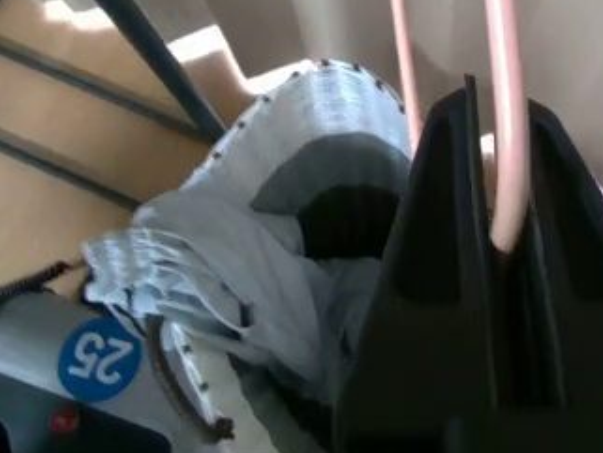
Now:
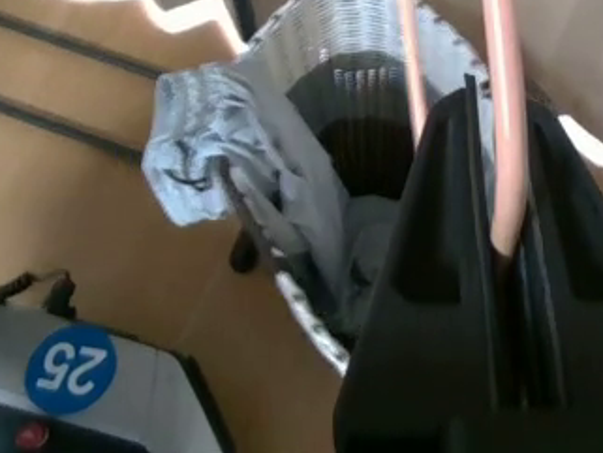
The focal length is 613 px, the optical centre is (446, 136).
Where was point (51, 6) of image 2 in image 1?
[55, 34]
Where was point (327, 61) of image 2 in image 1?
[311, 143]
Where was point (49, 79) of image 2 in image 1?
[51, 114]
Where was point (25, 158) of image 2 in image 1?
[24, 199]
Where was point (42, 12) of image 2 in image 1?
[46, 39]
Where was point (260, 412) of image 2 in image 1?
out of view
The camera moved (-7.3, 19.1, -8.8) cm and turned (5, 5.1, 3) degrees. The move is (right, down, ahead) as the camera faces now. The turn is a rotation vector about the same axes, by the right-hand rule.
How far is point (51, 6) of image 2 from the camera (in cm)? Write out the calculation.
Match in image 1: (55, 34)
Lens distortion: too large to triangulate
Estimated depth ~ 112.7 cm
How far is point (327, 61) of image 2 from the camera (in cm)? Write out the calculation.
Match in image 1: (311, 143)
Lens distortion: small
Without the rotation = (311, 143) rotated by (-5, -5.1, -3) degrees = (254, 206)
Disparity in y = 206 - 61 = 145 px
Pixels from centre = 206 - 136 = 70 px
Depth = (focal length * move down - pixels from centre * move ahead) / disparity = (613 * 19.1 - 70 * (-8.8)) / 145 = (11708.3 - (-616)) / 145 = 12324.3 / 145 = 85.0 cm
